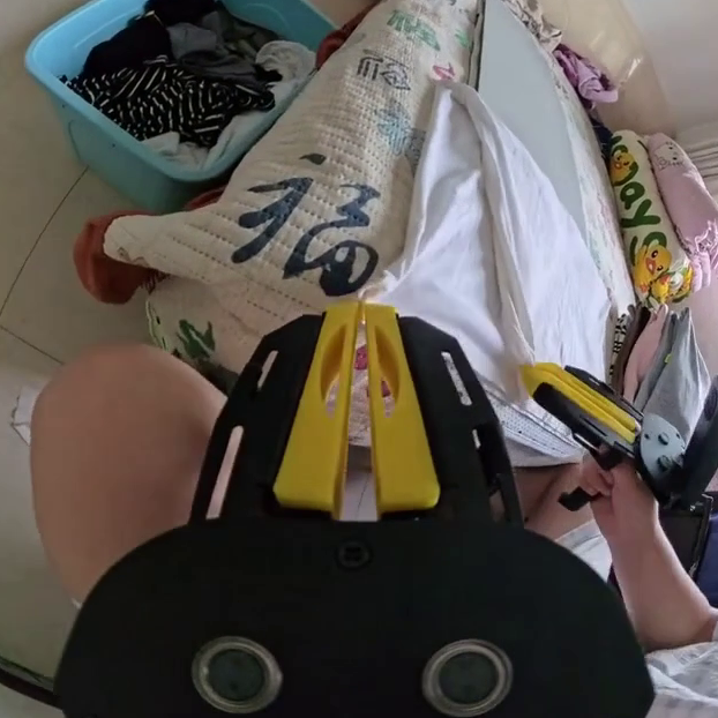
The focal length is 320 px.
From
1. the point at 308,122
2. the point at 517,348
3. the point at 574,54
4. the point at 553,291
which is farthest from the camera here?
the point at 574,54

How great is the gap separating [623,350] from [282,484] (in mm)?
975

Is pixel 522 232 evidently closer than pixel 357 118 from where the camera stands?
No

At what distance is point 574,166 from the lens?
0.692 metres

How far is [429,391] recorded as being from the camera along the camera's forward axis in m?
0.087

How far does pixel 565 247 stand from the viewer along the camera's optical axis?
0.441m

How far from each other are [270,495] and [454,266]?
0.246 meters

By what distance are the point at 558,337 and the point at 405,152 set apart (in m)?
0.333

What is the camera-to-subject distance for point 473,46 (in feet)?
1.328

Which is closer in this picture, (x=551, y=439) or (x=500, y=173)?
(x=500, y=173)

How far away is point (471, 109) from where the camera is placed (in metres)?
0.308

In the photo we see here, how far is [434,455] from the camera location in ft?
0.243

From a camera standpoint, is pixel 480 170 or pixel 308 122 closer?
pixel 308 122

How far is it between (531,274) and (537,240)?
6.0 cm

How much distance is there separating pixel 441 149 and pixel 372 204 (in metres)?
0.133

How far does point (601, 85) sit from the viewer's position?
1.126 m

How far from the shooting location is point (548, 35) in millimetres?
893

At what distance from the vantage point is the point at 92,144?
0.970 ft

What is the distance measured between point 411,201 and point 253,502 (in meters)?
0.242

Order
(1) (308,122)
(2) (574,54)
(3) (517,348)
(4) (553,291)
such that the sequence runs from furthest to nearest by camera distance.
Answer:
(2) (574,54) > (4) (553,291) > (3) (517,348) > (1) (308,122)

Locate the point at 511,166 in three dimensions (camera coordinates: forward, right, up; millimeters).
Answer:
(330, 194, 232)

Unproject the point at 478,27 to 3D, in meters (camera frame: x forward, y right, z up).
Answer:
(0.438, 0.274, 0.718)

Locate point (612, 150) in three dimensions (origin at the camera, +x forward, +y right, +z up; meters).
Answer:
(1.238, 1.462, 1.103)
